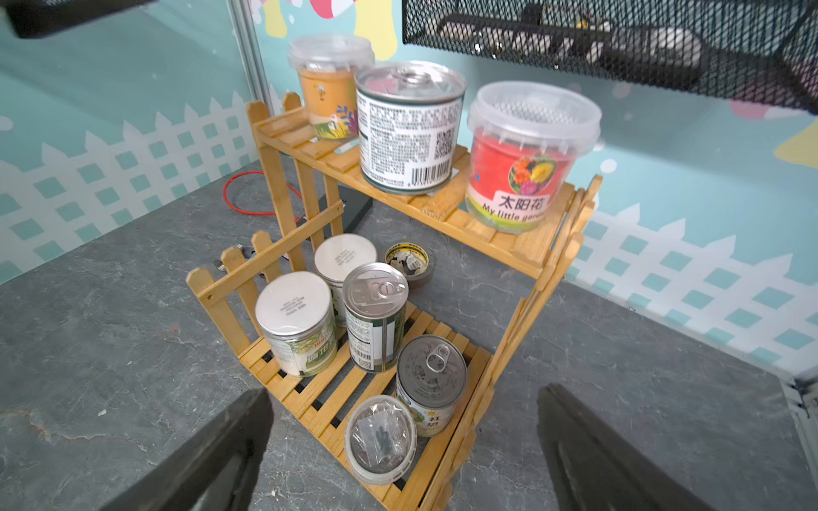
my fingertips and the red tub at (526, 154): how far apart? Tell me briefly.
My estimate: 13 cm.
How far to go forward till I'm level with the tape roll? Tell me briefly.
Approximately 41 cm.
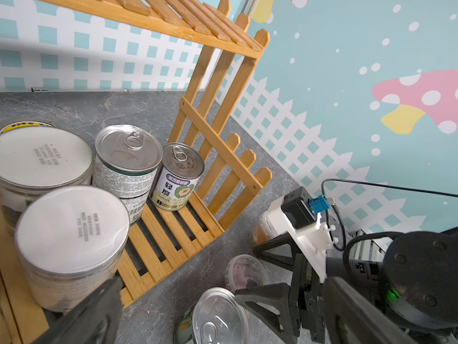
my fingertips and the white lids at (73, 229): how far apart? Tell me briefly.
My estimate: 15 cm.
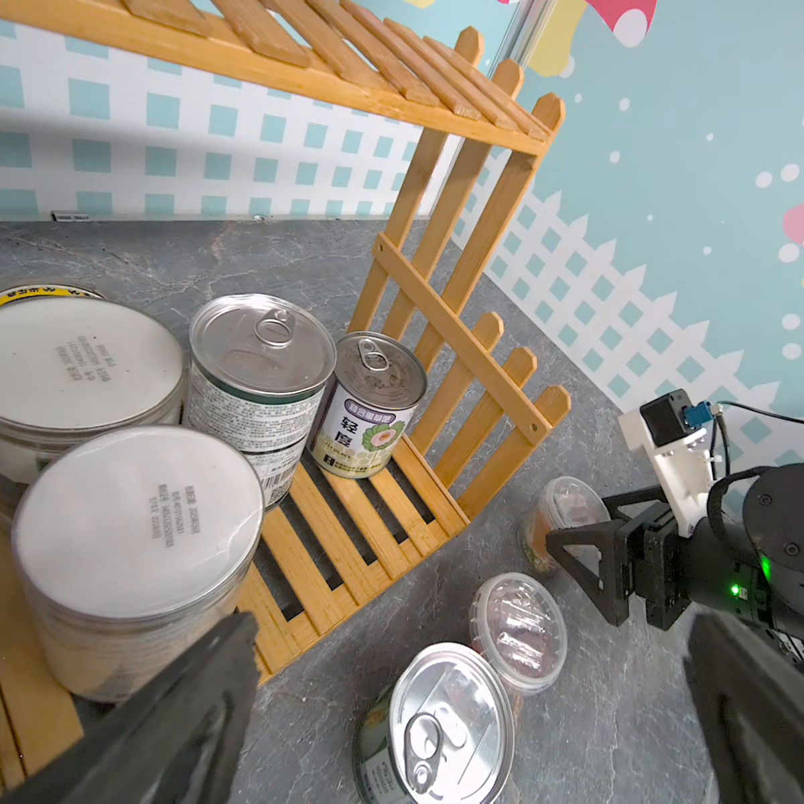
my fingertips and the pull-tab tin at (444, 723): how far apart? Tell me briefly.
My estimate: 19 cm.
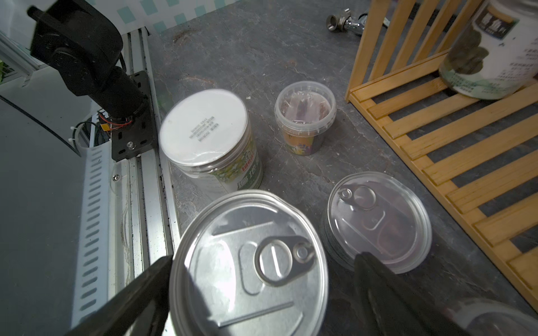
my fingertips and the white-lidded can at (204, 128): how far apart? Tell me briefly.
My estimate: 12 cm.
